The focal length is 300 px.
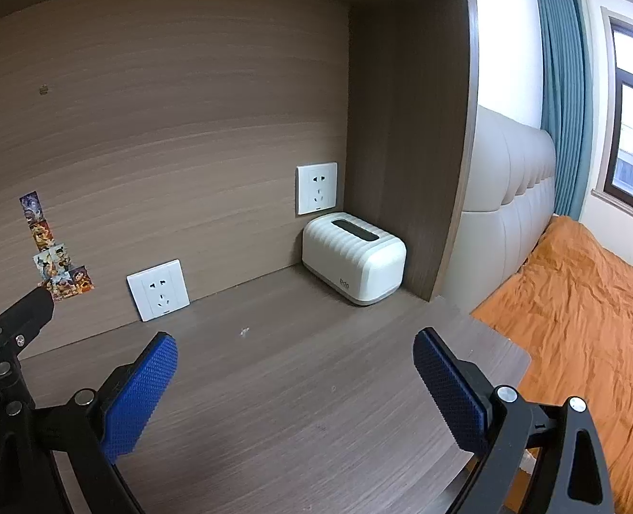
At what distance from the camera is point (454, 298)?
2.210 feet

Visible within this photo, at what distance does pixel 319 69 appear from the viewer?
405 mm

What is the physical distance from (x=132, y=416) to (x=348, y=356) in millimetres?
331

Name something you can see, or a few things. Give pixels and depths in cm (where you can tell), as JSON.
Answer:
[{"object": "orange bed", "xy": [592, 322]}, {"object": "white ribbed box", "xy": [353, 258], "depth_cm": 43.3}]

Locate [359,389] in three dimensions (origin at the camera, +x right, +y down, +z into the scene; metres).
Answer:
(0.054, 0.159, 0.328)

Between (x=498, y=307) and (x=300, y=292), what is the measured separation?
2.125ft

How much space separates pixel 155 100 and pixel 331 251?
0.341m

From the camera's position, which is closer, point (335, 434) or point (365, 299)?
point (335, 434)

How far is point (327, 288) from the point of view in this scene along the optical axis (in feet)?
1.644

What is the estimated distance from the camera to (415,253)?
0.466 m

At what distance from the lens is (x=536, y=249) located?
46.20 inches

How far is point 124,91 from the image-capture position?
0.253m

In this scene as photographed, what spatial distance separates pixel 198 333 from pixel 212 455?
19.2cm

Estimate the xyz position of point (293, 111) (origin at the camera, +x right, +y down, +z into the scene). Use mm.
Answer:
(-33, -226, 416)

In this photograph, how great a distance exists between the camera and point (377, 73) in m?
0.400

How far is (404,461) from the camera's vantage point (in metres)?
0.241

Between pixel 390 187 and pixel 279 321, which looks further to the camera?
pixel 390 187

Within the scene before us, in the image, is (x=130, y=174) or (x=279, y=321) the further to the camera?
(x=279, y=321)
